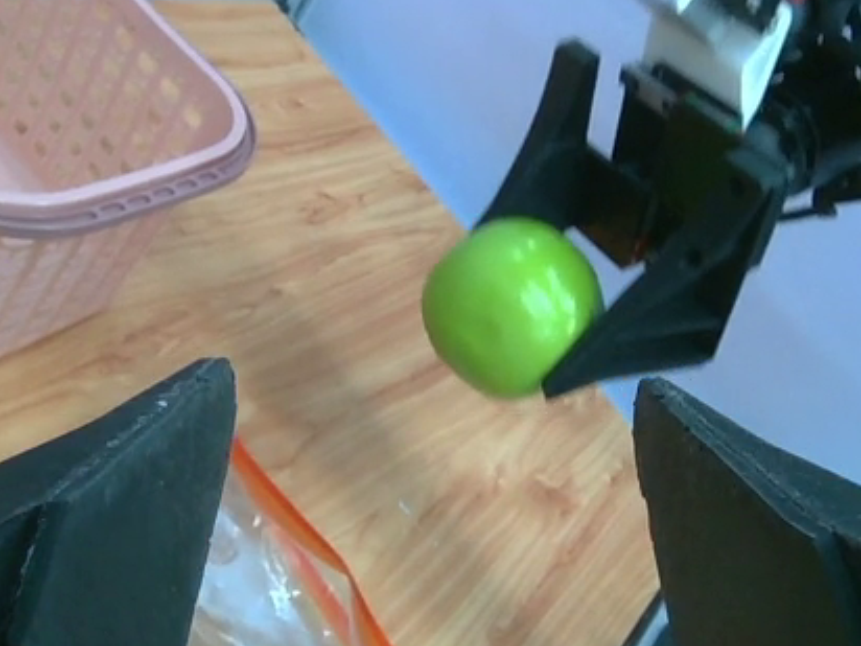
Input: Am I, at my fingertips, closer than 41 centimetres to the apple near [513, 295]? Answer yes or no.
Output: yes
Input: Give the along-axis distance from the fingertip plane to the orange zip strip.
Output: 7.1 centimetres
Input: Which way is the orange zip strip, left or right of the gripper jaws?
Output: left
